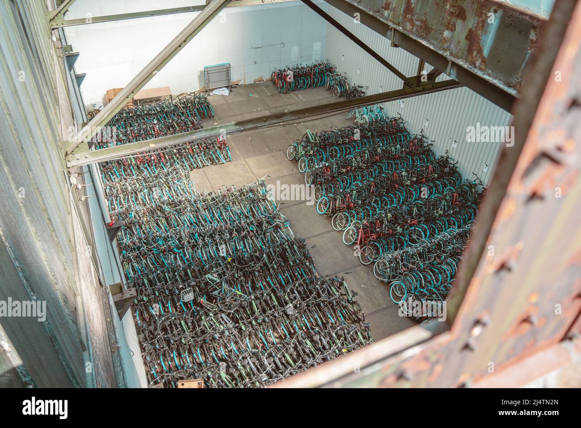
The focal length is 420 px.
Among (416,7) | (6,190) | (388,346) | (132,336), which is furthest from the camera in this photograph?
(132,336)

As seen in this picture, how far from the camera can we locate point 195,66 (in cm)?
1961

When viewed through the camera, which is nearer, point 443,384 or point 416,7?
point 443,384

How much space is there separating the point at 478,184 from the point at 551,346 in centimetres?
1312

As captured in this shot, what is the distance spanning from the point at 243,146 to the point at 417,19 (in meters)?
12.9

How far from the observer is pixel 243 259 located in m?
10.9

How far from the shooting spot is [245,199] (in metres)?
12.8

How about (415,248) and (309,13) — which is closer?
(415,248)

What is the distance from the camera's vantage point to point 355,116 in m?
18.1

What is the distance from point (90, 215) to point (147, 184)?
6554 mm

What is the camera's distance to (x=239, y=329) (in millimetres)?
9516

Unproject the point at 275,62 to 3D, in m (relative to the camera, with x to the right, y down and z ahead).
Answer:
(-0.77, -7.53, 21.06)

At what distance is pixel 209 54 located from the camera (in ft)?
64.3

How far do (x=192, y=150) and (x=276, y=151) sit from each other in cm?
309

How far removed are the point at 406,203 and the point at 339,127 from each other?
5.66m

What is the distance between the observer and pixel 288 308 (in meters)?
9.60

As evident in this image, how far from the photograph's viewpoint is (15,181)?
2496mm

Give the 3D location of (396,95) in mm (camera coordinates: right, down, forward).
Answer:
(1902, -2135, 7617)

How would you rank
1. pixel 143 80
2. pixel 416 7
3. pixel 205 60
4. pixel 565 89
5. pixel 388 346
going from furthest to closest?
pixel 205 60, pixel 143 80, pixel 416 7, pixel 388 346, pixel 565 89

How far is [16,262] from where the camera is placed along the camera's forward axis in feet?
6.96

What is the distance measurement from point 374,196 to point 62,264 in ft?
34.0

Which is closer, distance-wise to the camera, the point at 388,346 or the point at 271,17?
the point at 388,346

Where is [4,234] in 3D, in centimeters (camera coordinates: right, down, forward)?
(-135, 10, 200)
